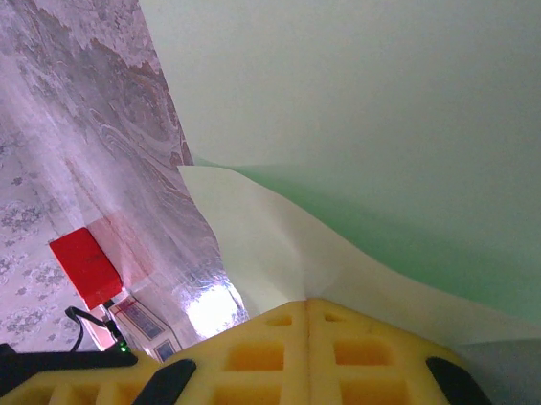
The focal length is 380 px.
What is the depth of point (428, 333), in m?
0.068
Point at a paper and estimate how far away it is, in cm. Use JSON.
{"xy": [281, 256], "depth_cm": 9.3}
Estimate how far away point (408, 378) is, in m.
0.058
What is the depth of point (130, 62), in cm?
11.0
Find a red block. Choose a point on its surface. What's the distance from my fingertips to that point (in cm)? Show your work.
Where the fingertips would meet: at (311, 317), depth ≈ 9.3 cm
Red block: at (94, 278), depth ≈ 30.1 cm
Ahead = object depth - fingertip depth = 30.1 - 9.3 = 20.8 cm
Right of the fingertips ≈ -17.4 cm
Down from the fingertips ≈ 4.8 cm
Straight-line distance = √(ahead² + right² + down²) = √(20.8² + (-17.4)² + 4.8²) = 27.5 cm
